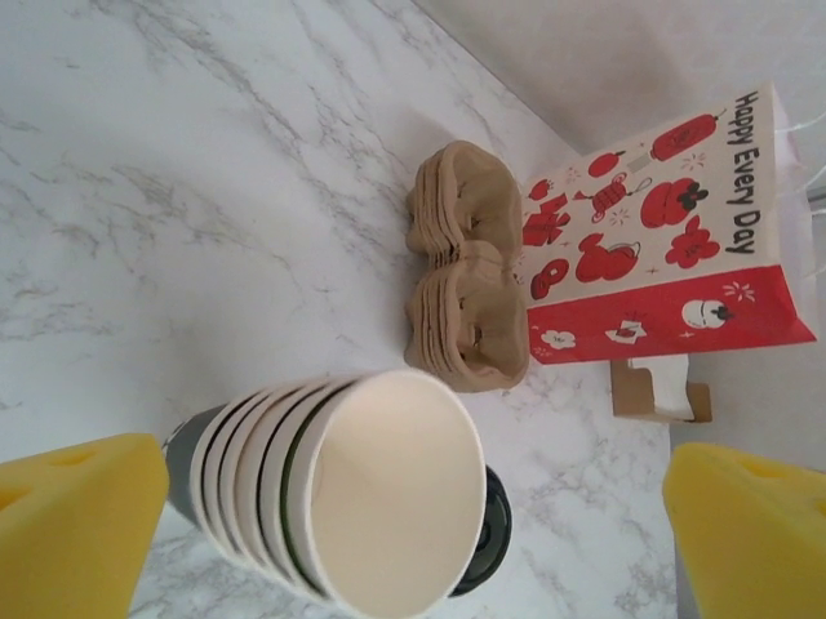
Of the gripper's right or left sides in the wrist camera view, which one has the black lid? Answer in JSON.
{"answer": "right"}
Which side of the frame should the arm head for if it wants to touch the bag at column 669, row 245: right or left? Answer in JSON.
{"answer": "right"}
